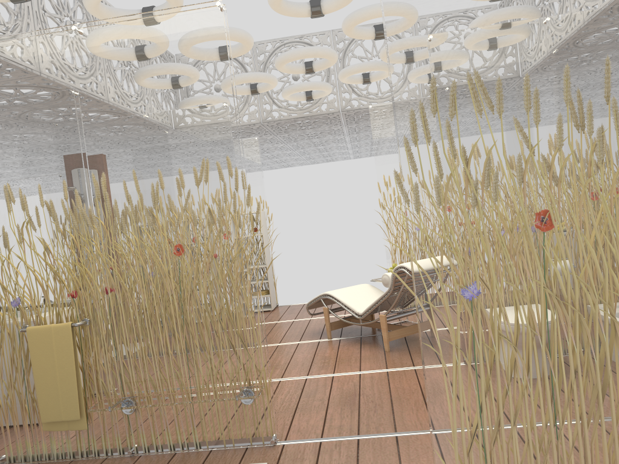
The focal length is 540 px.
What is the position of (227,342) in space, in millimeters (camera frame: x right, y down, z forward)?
(-480, 647, 3144)

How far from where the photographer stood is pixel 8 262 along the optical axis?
10.7ft

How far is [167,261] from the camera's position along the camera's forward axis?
3.16 meters

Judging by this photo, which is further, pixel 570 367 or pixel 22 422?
pixel 22 422

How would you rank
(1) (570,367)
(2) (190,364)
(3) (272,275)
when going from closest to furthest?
(1) (570,367)
(2) (190,364)
(3) (272,275)

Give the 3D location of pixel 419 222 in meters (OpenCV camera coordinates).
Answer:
(0.36, -0.03, 1.77)

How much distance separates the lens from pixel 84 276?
322 cm

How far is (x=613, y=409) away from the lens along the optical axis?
173 cm

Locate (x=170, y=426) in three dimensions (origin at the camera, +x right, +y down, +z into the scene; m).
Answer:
(-0.83, 1.16, 3.20)

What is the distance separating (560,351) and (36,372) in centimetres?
287

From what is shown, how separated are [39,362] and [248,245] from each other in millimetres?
1428

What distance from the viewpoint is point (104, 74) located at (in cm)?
315

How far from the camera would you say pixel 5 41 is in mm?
3209

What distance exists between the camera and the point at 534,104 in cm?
172

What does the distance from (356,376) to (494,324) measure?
267 cm

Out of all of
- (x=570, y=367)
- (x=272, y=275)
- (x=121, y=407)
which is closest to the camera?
(x=570, y=367)

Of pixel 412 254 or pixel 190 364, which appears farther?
pixel 190 364

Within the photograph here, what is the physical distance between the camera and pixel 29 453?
3.30m

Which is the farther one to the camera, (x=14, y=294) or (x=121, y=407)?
(x=14, y=294)

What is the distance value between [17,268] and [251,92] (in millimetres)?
4370

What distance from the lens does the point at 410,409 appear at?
11.3 feet

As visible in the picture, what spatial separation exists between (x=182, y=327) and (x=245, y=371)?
0.45 m

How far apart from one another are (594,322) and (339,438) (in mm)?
1858
